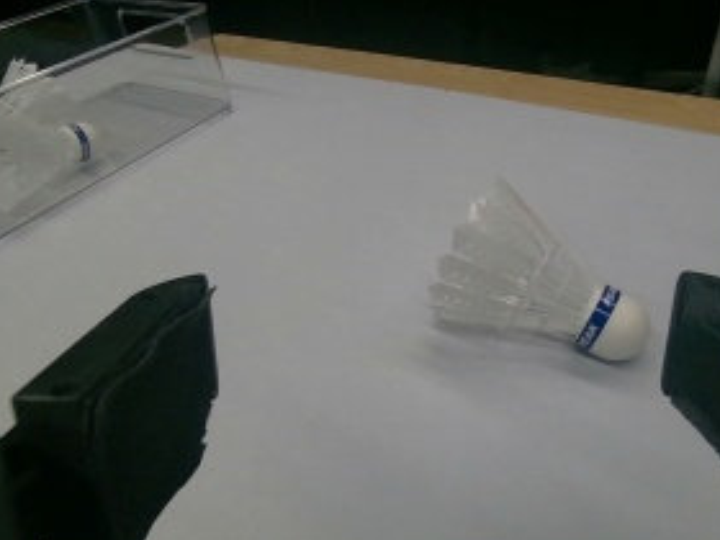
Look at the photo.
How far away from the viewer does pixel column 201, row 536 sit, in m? 0.183 m
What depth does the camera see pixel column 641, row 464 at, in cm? 17.8 cm
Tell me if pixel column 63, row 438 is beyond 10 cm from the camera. no
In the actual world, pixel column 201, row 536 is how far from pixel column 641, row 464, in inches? 5.7 in
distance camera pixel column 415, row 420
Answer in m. 0.204 m
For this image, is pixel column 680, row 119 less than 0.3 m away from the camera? no
